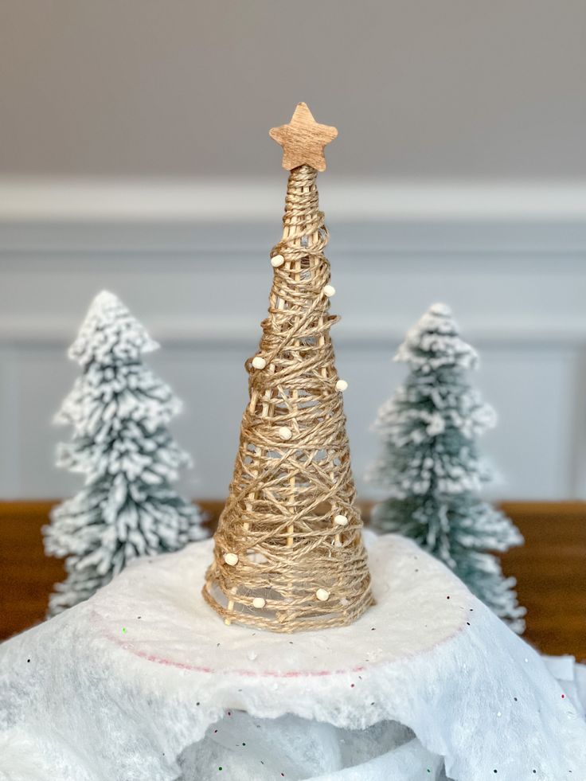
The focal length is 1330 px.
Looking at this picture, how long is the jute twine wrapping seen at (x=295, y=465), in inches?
10.4 in
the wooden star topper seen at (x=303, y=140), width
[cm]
3.6 cm
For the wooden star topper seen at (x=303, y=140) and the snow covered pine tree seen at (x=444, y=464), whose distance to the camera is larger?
the snow covered pine tree
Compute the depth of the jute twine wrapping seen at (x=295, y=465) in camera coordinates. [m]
0.742 m
